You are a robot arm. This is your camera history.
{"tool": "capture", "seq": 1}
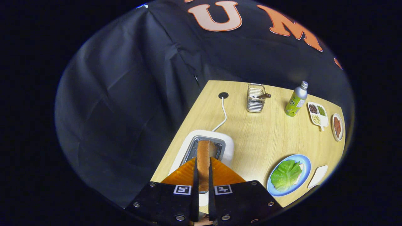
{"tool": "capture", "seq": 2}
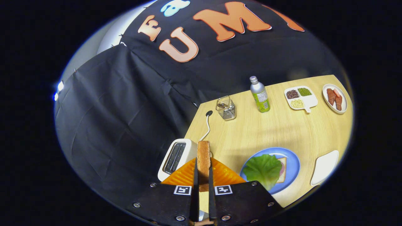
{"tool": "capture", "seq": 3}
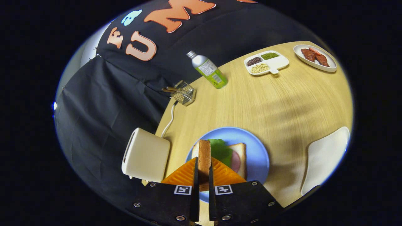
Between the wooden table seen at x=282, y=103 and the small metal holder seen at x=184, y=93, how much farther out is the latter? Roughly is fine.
279mm

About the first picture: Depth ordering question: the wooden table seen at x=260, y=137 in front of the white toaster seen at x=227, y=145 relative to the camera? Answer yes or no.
No

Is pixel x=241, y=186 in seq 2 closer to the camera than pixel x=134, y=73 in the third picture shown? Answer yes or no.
Yes

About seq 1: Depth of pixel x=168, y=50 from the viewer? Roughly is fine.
605mm

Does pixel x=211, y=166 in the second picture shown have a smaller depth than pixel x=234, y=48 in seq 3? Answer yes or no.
Yes

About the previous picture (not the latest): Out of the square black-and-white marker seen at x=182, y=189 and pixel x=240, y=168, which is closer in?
The square black-and-white marker seen at x=182, y=189

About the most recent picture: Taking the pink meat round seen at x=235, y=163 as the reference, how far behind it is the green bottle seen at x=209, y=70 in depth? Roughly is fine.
158mm

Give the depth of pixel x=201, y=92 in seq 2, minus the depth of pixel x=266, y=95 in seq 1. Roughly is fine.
730mm

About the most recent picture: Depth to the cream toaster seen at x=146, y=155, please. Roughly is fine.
292mm

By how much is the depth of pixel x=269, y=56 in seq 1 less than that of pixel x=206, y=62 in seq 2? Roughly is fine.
247mm

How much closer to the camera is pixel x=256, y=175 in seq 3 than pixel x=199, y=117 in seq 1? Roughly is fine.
375mm

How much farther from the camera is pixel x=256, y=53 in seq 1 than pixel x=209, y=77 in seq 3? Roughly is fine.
96mm

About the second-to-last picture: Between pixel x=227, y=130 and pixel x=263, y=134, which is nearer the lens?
Pixel x=263, y=134

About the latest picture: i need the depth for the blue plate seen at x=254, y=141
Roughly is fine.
167mm

